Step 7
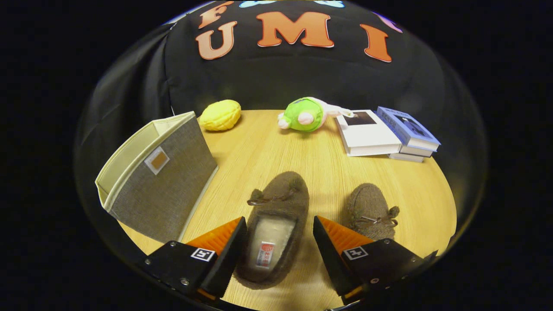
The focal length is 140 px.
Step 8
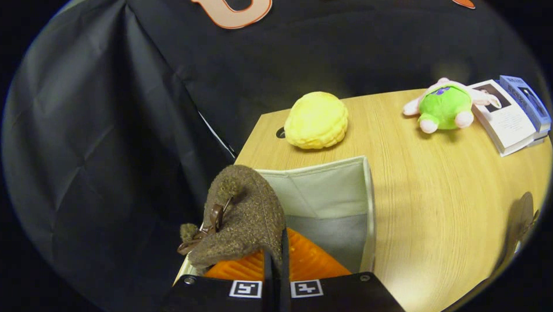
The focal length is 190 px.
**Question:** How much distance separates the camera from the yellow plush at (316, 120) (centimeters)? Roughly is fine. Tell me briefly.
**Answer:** Estimated at 41 centimetres.

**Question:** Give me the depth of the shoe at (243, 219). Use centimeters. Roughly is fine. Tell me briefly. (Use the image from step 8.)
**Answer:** Somewhere near 12 centimetres.

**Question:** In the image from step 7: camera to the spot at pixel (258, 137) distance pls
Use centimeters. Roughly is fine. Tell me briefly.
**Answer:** Looks like 46 centimetres.

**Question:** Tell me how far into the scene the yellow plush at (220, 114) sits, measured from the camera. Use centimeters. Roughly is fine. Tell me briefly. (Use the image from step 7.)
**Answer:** 45 centimetres, roughly.

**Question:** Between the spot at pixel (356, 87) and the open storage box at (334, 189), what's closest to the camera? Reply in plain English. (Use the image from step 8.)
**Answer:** The open storage box at (334, 189), by the look of it.

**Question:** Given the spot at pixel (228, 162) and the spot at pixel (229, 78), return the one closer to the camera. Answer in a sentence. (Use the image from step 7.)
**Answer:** The spot at pixel (228, 162) is in front.

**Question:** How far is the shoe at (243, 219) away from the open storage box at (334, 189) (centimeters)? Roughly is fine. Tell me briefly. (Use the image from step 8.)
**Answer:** Estimated: 14 centimetres.

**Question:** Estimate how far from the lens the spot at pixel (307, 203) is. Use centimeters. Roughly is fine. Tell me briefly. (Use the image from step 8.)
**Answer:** Roughly 26 centimetres.

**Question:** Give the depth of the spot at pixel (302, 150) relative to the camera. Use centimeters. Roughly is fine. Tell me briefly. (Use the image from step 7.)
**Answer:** Roughly 37 centimetres.

